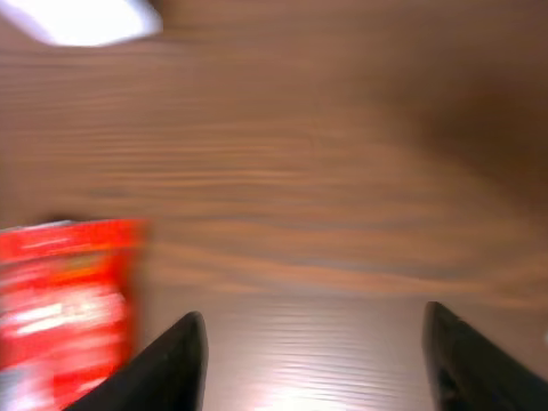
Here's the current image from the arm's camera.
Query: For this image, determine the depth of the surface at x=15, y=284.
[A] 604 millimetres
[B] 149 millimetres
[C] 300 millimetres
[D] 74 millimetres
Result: C
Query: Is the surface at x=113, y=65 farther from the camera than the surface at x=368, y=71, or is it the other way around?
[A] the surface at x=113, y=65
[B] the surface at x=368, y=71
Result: A
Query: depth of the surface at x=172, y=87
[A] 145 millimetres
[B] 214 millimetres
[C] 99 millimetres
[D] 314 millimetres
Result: D
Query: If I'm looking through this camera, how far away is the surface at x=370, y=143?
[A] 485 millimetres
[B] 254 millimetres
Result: B
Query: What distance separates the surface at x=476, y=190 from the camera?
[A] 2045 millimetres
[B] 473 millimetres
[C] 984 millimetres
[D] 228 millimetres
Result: D
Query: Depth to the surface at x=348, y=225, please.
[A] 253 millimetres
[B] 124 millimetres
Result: A
